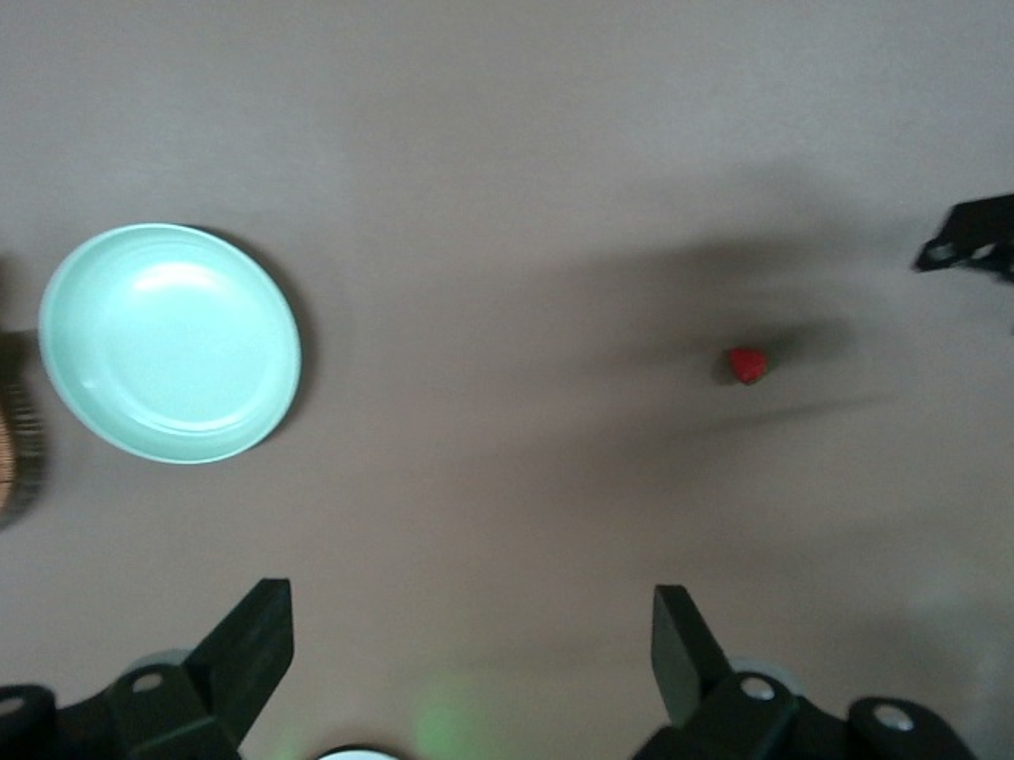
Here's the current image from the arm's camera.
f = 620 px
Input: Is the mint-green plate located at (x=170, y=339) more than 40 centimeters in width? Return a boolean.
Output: false
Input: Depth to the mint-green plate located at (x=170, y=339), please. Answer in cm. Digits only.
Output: 51.2
